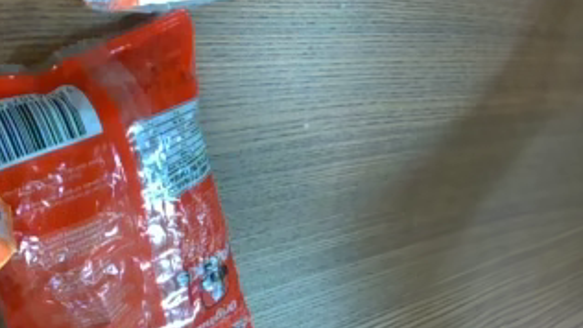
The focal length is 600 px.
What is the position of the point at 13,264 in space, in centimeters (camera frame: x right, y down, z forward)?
(-8.9, 3.2, 18.3)

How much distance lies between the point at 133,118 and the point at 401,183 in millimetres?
207

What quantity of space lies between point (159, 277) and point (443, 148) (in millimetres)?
227

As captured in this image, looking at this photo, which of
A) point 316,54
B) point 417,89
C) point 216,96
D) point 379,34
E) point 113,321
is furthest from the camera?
point 417,89

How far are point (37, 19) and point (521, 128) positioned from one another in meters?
0.351

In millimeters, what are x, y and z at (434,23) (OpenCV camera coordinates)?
(79, -79, 347)

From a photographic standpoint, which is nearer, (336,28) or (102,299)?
(102,299)

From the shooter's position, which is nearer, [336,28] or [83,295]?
[83,295]

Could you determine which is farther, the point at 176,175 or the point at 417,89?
the point at 417,89

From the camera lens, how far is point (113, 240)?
0.198m

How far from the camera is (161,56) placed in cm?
21.6

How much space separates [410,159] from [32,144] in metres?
0.240

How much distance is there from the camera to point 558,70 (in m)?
0.460

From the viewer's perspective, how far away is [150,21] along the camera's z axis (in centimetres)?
22.3

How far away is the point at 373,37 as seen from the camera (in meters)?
0.317

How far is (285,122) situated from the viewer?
0.290 m

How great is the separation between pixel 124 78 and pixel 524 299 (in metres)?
0.443

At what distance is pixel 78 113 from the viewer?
186mm

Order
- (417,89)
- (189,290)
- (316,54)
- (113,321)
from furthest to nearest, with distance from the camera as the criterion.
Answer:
(417,89) > (316,54) > (189,290) > (113,321)

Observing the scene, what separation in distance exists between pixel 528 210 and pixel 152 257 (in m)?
0.366

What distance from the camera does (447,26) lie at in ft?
1.167

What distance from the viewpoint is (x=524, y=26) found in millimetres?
412

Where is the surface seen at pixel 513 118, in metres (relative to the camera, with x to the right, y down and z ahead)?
(0.154, -0.031, 0.435)
